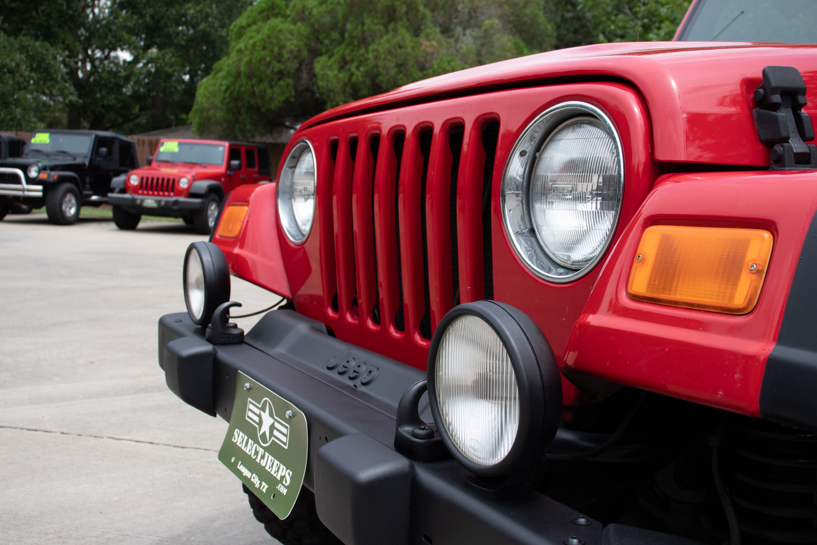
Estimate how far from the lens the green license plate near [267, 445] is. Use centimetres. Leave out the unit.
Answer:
136.4
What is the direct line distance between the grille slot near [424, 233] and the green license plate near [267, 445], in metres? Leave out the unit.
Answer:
0.331
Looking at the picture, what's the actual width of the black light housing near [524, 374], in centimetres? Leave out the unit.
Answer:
16.3
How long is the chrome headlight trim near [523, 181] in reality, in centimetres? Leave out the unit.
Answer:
18.3
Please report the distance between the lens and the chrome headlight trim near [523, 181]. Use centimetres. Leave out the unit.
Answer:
117.2
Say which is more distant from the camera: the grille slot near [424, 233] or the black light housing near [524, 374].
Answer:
grille slot
